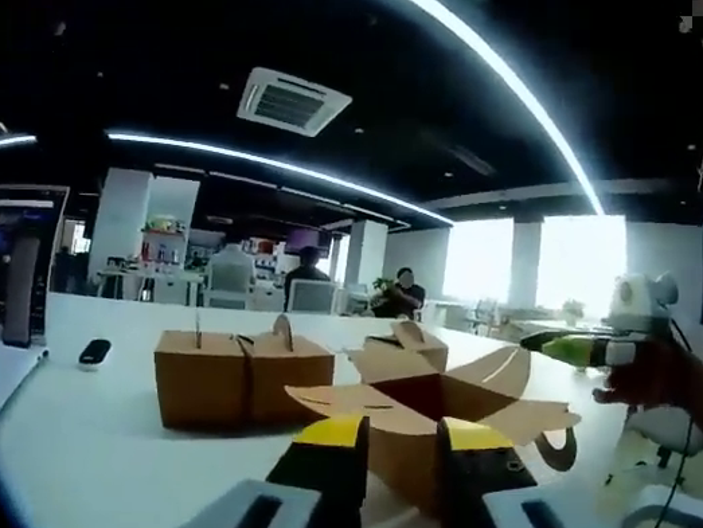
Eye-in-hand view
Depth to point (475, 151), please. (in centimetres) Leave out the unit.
300.4
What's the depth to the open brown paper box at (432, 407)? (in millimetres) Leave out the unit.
258
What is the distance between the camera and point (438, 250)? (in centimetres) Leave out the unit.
521.4
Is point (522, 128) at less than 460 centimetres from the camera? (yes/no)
yes
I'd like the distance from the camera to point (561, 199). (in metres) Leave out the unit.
3.457
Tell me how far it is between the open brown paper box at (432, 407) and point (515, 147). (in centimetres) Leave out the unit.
334.4
